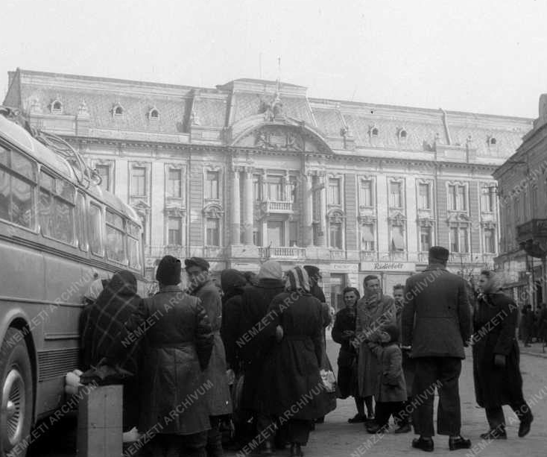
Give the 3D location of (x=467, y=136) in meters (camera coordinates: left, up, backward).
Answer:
(-16.19, 7.65, -71.64)

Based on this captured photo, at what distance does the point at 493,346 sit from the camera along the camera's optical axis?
8.98 meters

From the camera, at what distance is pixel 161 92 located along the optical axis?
210 feet

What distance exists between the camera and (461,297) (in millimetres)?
8325

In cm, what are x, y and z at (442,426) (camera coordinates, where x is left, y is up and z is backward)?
(-161, -189, -819)

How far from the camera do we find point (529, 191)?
134 feet

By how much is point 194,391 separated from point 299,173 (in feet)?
193

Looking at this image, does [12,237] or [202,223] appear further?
[202,223]

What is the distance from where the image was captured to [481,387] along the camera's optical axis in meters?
8.92

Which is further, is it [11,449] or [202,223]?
[202,223]

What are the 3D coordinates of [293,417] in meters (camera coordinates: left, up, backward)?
(-0.19, -1.76, -8.00)

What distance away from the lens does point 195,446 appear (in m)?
7.70

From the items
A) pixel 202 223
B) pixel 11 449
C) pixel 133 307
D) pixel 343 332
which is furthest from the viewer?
pixel 202 223

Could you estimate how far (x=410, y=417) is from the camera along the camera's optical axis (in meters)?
9.78

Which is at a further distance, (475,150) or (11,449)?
(475,150)

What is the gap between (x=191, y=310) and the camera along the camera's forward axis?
298 inches

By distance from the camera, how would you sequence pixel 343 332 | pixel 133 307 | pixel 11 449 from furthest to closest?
pixel 343 332 > pixel 133 307 > pixel 11 449

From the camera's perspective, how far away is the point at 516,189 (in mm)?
43395

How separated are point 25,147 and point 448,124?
66.9 meters

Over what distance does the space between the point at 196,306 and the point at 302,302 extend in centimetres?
127

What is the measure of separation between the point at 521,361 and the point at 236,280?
54.6ft

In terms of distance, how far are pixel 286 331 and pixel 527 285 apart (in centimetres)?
3486

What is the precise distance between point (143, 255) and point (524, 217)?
1170 inches
